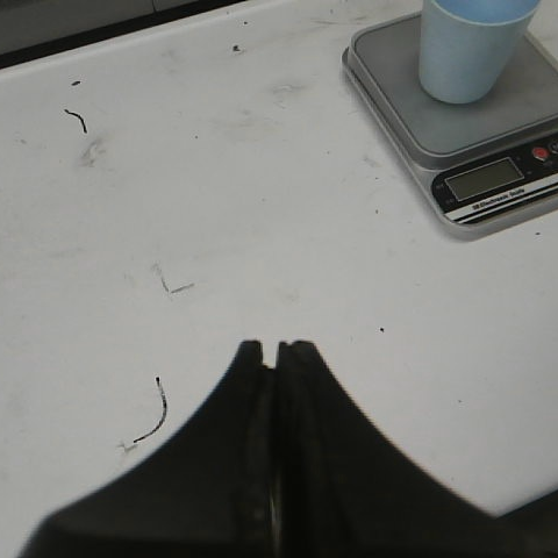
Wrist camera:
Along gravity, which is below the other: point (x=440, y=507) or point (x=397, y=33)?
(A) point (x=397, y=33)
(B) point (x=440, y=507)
A

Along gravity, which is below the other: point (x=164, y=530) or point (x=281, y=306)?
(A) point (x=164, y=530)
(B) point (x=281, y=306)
B

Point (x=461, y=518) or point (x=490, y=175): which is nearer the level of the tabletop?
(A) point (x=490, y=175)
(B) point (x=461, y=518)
A

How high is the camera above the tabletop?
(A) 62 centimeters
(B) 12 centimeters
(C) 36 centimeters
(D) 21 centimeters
C

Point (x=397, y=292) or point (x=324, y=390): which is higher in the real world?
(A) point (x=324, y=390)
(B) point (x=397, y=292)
A

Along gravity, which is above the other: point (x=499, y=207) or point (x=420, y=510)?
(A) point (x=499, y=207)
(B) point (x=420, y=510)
B

